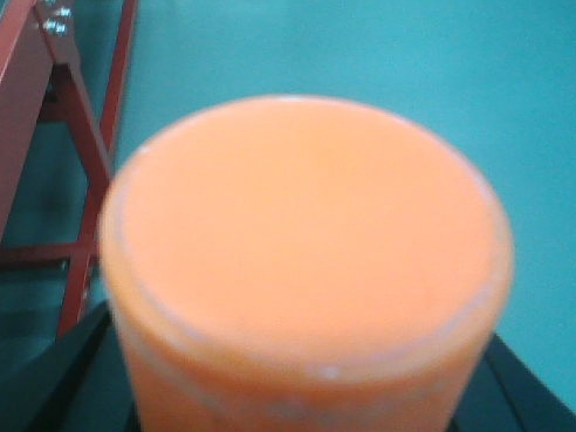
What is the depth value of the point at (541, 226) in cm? 144
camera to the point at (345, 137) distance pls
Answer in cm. 9
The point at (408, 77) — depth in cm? 179
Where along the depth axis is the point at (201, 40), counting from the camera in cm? 191
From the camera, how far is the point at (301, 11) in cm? 201
